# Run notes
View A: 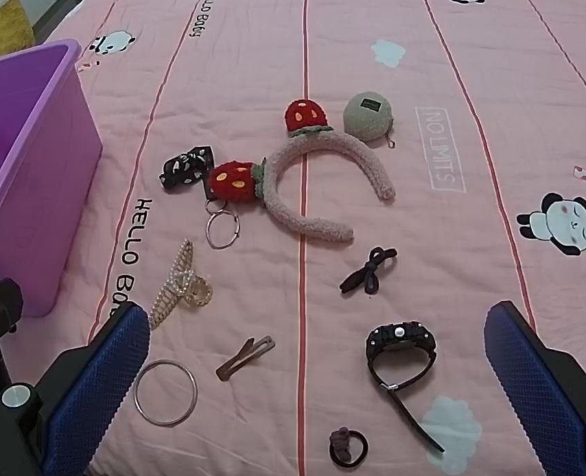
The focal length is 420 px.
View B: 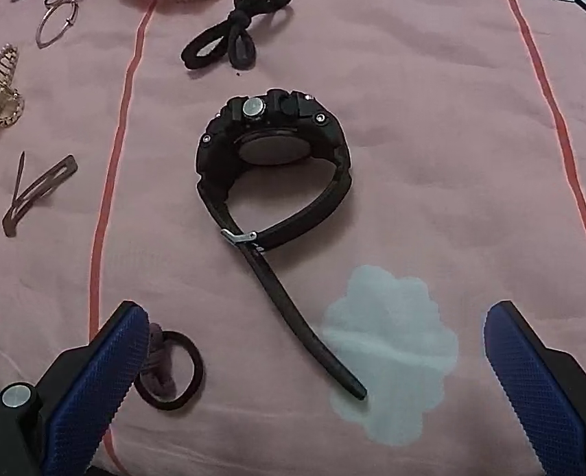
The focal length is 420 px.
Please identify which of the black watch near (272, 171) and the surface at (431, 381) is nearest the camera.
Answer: the surface at (431, 381)
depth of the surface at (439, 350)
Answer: 169 mm
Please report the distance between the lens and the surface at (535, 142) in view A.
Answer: 524 mm
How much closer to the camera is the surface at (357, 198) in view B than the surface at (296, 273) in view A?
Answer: 275 mm
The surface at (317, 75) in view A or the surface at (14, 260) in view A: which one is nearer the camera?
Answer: the surface at (14, 260) in view A
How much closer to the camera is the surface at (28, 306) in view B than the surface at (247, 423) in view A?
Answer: 181 mm
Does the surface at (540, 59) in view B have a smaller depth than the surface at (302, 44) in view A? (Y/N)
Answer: Y
